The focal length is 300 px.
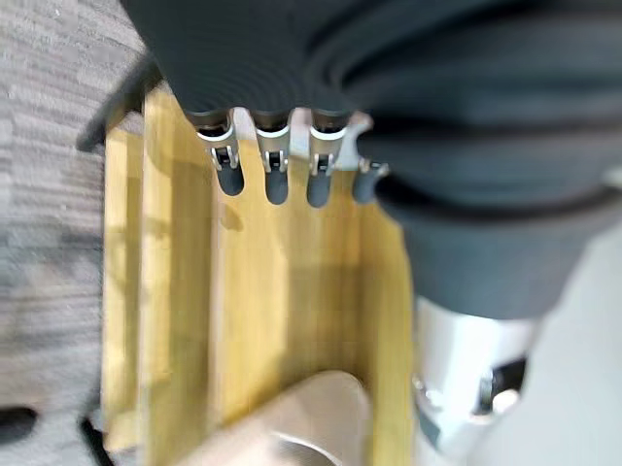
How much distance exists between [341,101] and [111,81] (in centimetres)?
66.9

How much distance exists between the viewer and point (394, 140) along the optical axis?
0.051 m

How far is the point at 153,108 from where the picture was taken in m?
0.343

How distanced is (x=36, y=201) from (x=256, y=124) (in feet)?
1.833

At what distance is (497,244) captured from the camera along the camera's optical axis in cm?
5.0

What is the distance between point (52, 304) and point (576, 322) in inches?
28.49

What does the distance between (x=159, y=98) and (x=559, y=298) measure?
16.04 inches

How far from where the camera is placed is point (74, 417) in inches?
21.16

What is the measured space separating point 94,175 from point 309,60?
0.632 m

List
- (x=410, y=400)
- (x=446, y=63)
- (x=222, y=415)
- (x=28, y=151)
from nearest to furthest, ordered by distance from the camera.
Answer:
(x=446, y=63), (x=222, y=415), (x=410, y=400), (x=28, y=151)

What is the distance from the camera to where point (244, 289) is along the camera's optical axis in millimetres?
264

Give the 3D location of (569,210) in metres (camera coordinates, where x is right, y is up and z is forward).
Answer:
(0.038, 0.006, 0.046)

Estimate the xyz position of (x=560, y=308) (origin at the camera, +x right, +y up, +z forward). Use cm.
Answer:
(23.3, -5.4, 28.9)

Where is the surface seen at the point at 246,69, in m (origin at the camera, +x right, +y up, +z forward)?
(-0.016, 0.041, 0.068)

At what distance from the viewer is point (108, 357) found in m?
0.501

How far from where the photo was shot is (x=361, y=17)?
4.4cm

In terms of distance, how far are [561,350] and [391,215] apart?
13.01 inches

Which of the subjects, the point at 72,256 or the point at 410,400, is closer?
the point at 410,400

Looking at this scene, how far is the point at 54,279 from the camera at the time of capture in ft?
1.671

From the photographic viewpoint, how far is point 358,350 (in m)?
0.397

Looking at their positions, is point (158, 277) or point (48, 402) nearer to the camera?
point (158, 277)

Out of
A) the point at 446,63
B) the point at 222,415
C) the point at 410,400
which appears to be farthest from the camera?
the point at 410,400

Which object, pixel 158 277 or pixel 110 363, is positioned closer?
pixel 158 277
